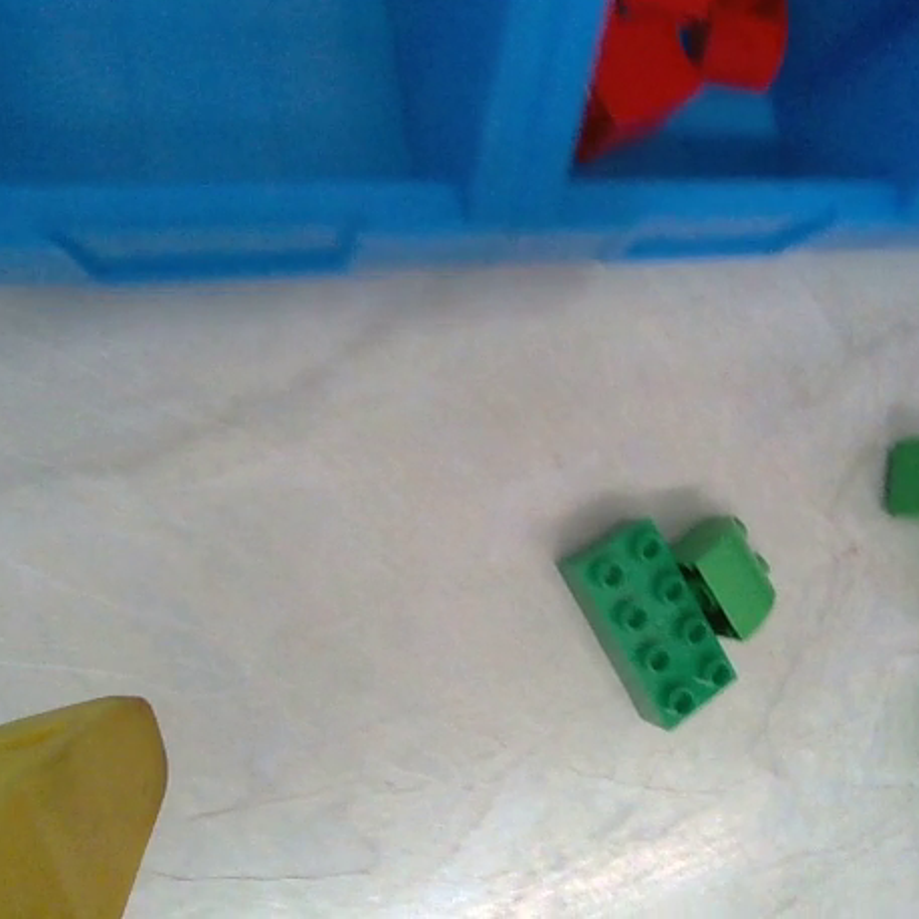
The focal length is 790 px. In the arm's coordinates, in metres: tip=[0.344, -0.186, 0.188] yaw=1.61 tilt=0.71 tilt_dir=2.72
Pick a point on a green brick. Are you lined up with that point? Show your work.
Green brick: at (648, 624)
Where the gripper would land if it went straight down: (352, 637)
Error right in the image ~ 0.091 m
Error up in the image ~ 0.002 m
Image right, in the arm's axes = (cos(yaw), sin(yaw)) = (cos(1.61), sin(1.61)) = (-0.039, 0.999)
Image up, in the arm's axes = (-sin(yaw), cos(yaw)) = (-0.999, -0.039)
Move = error right * image right + error up * image up = 0.091 * (-0.039, 0.999) + 0.002 * (-0.999, -0.039) = (-0.006, 0.091) m
Goal = tip + move = (0.344, -0.186) + (-0.006, 0.091) = (0.338, -0.095) m
Distance to move = sqrt((-0.006)**2 + 0.091**2) = 0.091 m
Lined up (within 0.02 m)? 0.091 >= 0.02, so no
